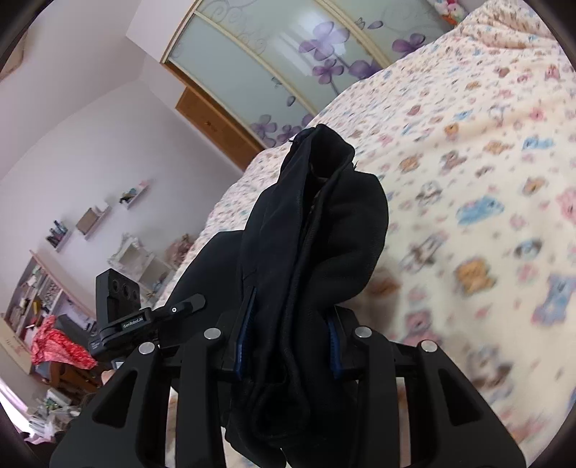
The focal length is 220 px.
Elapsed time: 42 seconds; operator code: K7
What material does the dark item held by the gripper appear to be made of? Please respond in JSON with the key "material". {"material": "fabric"}
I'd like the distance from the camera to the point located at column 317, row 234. The point located at column 317, row 234 sits 10.2 centimeters from the camera.
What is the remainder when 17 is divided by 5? The remainder is 2.
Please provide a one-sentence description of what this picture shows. A black gripper holds a bunched dark cloth above a bed covered with a patterned pale sheet, in a room with flower-decorated frosted panels and wall shelves.
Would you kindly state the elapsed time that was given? The elapsed time is 42 seconds.
